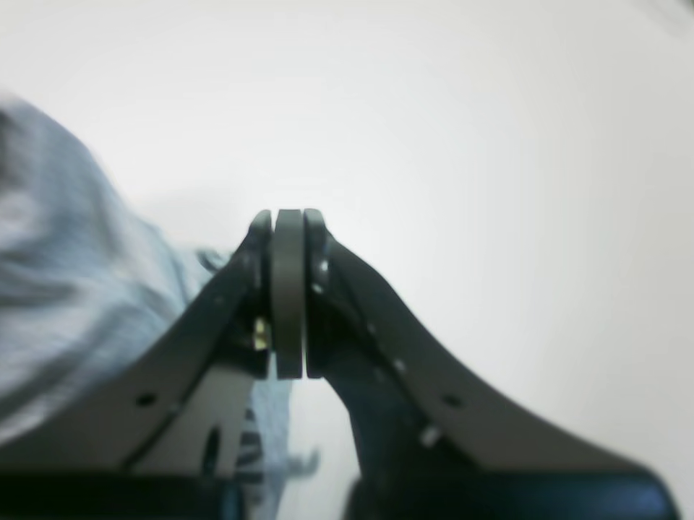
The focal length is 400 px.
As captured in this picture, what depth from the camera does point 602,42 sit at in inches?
14.69

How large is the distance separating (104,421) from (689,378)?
0.40m

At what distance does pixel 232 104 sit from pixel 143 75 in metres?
0.06

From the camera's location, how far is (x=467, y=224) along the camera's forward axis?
302 millimetres

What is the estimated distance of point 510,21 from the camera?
343 millimetres

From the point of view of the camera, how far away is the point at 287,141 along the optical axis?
10.52 inches

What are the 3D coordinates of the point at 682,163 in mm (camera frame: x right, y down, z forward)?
(299, -86, 370)

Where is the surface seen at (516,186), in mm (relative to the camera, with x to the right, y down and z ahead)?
(132, -57, 319)

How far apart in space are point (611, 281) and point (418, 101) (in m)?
0.20

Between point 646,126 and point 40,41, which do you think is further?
point 646,126

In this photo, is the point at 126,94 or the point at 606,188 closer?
the point at 126,94

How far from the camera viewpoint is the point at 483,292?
29.4cm

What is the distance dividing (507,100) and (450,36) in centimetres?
6.8

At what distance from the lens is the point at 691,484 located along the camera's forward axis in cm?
30.2

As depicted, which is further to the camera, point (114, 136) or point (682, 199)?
point (682, 199)

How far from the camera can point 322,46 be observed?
283 millimetres

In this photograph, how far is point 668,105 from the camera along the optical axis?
382 millimetres

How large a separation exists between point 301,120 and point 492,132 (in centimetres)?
15.4

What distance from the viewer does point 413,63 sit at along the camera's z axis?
0.31m

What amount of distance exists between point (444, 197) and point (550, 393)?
6.15 inches

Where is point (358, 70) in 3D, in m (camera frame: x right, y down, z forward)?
(0.008, -0.138, 0.290)
